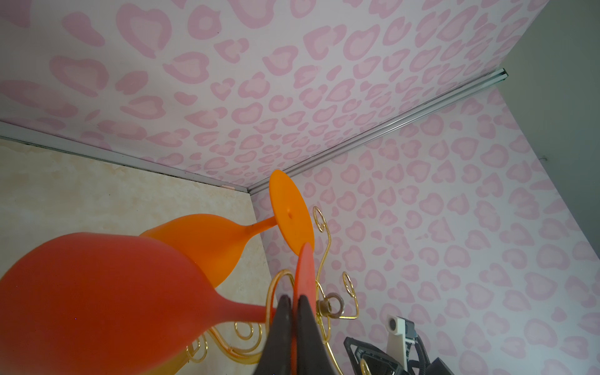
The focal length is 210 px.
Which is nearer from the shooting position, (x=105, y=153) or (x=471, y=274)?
(x=105, y=153)

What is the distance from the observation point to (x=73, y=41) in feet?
0.81

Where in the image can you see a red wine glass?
[97,292]

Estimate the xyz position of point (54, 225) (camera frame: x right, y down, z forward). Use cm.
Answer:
(-33.6, 5.0, 29.6)

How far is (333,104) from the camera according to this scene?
0.56 meters

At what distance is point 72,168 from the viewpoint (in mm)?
339

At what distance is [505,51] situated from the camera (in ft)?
1.97

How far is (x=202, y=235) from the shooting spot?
197 mm

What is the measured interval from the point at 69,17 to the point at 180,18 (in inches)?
4.36

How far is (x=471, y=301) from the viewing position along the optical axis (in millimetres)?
647

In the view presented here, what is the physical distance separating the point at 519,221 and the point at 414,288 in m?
0.36

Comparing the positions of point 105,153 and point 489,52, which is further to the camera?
point 489,52

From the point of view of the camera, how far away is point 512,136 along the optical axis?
65.7cm

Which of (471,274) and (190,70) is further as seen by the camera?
(471,274)

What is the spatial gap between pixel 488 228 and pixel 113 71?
3.202 ft

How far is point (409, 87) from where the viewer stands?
609mm

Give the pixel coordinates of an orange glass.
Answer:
(201, 243)

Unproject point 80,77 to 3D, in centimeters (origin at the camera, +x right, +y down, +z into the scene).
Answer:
(-28.7, -14.0, 28.4)

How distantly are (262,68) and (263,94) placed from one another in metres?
0.06
